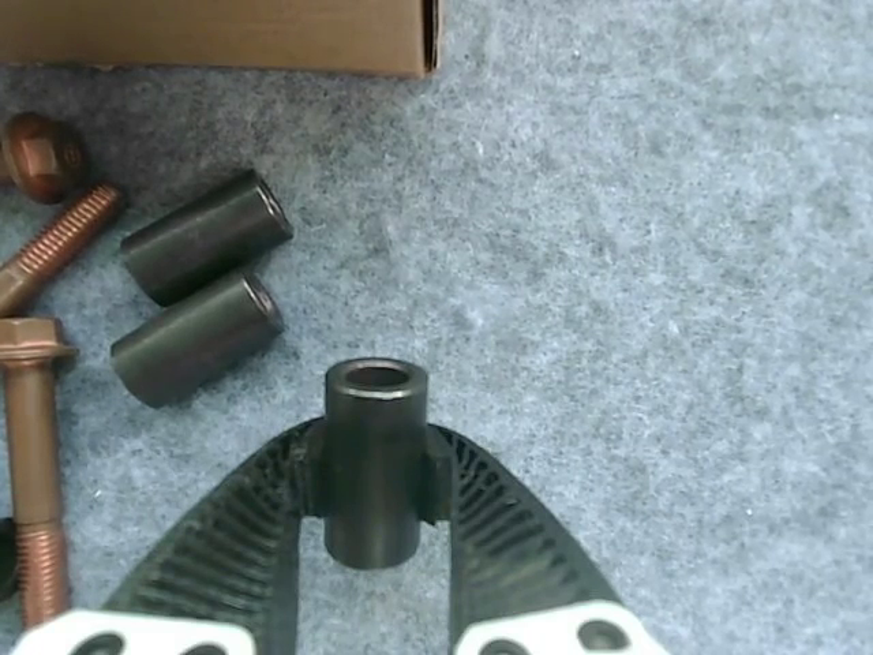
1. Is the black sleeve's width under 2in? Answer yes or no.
Yes.
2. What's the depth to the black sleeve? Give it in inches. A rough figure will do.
The range from the camera to the black sleeve is 4in.
